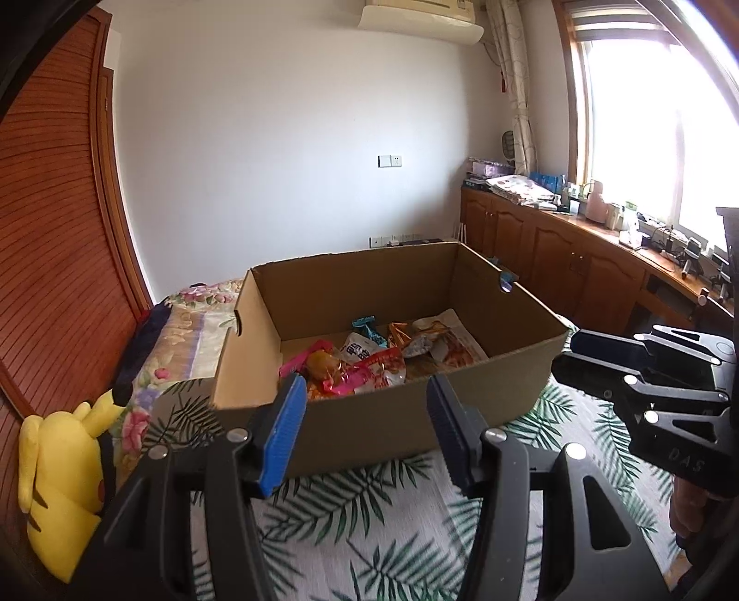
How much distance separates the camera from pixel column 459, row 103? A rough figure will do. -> 164 centimetres.
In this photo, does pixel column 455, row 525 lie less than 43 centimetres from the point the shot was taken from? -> Yes.
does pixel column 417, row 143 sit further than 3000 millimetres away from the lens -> No.
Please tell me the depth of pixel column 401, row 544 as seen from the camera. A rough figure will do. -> 17 centimetres.
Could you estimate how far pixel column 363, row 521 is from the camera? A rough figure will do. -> 19 centimetres.
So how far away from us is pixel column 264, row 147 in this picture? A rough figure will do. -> 152 centimetres.
